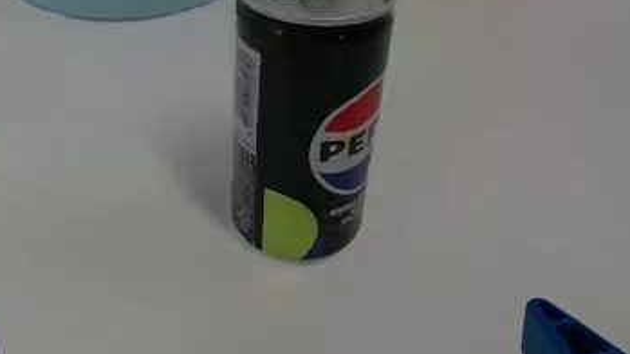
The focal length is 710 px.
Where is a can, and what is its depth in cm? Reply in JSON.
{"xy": [311, 53], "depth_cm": 21.7}
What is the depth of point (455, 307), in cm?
25.1
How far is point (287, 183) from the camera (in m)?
0.248
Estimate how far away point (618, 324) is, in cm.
24.7
